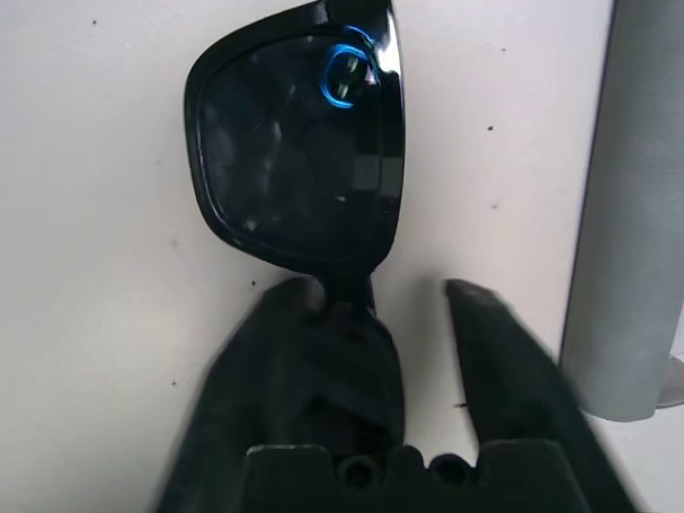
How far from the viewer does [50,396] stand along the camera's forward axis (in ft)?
0.427

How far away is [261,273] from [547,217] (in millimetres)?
97

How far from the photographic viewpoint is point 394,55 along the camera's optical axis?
100 millimetres

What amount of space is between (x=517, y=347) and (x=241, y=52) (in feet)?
0.293

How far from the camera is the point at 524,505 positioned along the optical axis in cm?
5.5

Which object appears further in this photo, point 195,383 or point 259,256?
point 195,383

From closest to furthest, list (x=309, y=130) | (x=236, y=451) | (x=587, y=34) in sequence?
(x=236, y=451), (x=309, y=130), (x=587, y=34)

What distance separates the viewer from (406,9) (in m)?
0.116

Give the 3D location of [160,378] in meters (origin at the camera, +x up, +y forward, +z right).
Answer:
(-0.038, 0.137, -0.057)

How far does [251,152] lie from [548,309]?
12.4 centimetres

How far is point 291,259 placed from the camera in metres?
0.115

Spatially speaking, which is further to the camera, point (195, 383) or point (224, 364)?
point (195, 383)

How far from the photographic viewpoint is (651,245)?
136mm

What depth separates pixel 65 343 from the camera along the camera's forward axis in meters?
0.125

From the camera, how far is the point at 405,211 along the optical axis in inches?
5.40

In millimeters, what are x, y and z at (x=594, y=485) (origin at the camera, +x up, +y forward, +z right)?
(-34, 66, 37)

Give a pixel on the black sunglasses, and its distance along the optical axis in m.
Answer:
[291, 157], 0.106 m

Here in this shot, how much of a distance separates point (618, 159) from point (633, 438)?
0.144 metres
